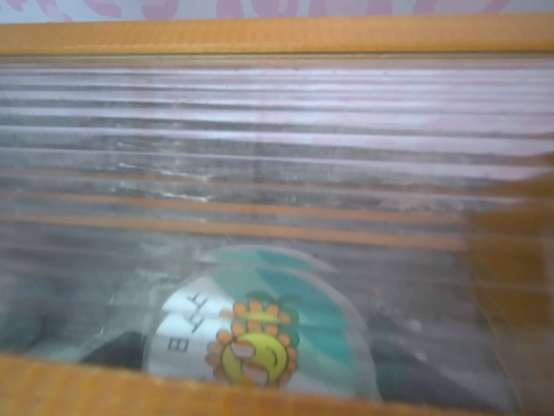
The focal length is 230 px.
Find the distance between the spot at pixel <454, 349> and the camera. Tell me briefly.
Roughly 6.9 cm.
What is the depth value of the spot at pixel <150, 35>? Tell me briefly.
Somewhere near 10.0 cm.
How far is the spot at pixel <125, 326> from the spot at pixel <278, 43>? Tell me briefly.
Around 11.3 cm.
depth from camera for the spot at pixel <309, 39>
Tell me briefly.
Estimated at 9.8 cm.
Note to self: check how much farther the spot at pixel <179, 49> is from the camera than the spot at pixel <125, 326>. Tell me briefly.
Looks like 3.0 cm.
Estimate how far the spot at pixel <150, 35> lies from the spot at pixel <137, 49> in the physical scene. Tell me briefly.
Around 0.9 cm.
